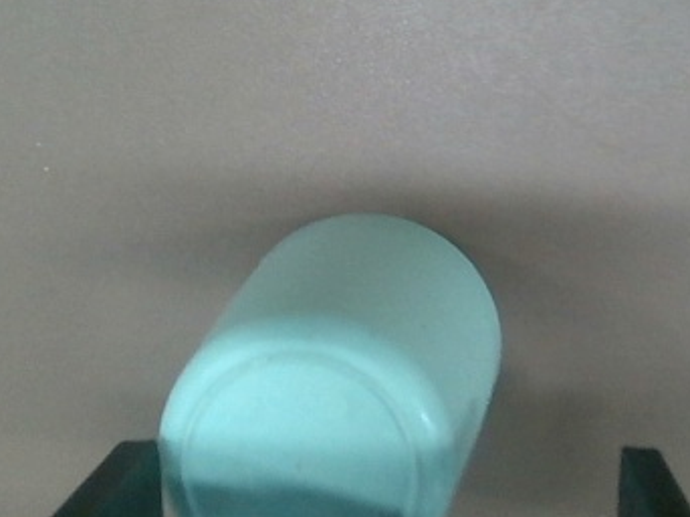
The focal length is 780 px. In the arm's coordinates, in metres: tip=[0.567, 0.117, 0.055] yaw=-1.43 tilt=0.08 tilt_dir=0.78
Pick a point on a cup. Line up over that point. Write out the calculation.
Cup: at (325, 412)
Spot straight below the gripper: (397, 467)
Offset right in the image ≈ -0.009 m
Offset up in the image ≈ 0.021 m
Image right, in the arm's axes = (cos(yaw), sin(yaw)) = (cos(-1.43), sin(-1.43)) = (0.140, -0.990)
Image up, in the arm's axes = (-sin(yaw), cos(yaw)) = (0.990, 0.140)
Move = offset right · image right + offset up · image up = -0.009 · (0.140, -0.990) + 0.021 · (0.990, 0.140) = (0.020, 0.012) m
New position = tip + move = (0.567, 0.117) + (0.020, 0.012) = (0.587, 0.129) m
Length of the move = √(0.020² + 0.012²) = 0.023 m
Lined up to begin with (within 0.02 m)? 0.023 ≥ 0.02, so no
